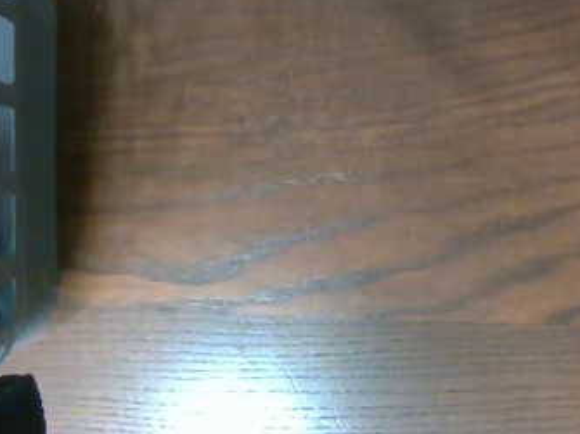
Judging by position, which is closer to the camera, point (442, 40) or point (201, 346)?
point (442, 40)

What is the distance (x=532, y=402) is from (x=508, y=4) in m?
0.17

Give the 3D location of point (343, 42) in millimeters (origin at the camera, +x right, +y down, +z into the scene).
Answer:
(25, -80, 255)

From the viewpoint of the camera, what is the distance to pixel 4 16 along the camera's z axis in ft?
0.78

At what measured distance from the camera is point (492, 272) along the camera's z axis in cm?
24.1

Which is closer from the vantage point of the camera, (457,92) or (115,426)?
(457,92)

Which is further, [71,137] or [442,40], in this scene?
[71,137]

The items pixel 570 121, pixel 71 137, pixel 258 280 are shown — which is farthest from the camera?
pixel 71 137

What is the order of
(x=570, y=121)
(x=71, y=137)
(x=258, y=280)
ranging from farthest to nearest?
(x=71, y=137)
(x=258, y=280)
(x=570, y=121)

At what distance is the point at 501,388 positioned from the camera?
0.791ft

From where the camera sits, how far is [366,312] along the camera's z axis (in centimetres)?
25.6

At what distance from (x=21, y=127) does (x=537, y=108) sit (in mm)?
223

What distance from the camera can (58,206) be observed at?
293mm

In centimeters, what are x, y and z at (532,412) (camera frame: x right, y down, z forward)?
(10.7, 8.6, 23.8)

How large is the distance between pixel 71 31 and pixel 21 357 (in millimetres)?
167

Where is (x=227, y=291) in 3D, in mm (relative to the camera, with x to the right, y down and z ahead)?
(-29, 35, 272)

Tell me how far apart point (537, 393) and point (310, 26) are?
194 mm

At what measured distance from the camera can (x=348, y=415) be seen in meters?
0.26

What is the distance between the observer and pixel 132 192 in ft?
0.93

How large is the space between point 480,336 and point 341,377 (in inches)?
2.60

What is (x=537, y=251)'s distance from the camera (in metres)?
0.24

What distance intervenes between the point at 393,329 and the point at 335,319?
0.090 ft

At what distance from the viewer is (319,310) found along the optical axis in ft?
0.86
